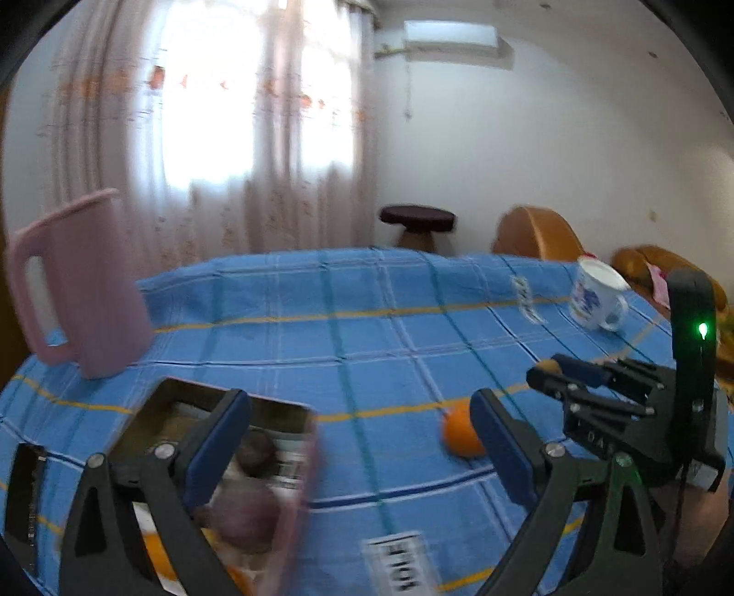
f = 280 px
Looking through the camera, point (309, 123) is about 139.0 cm away.
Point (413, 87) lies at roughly 185.5 cm from the camera.
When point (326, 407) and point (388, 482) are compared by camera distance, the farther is point (326, 407).
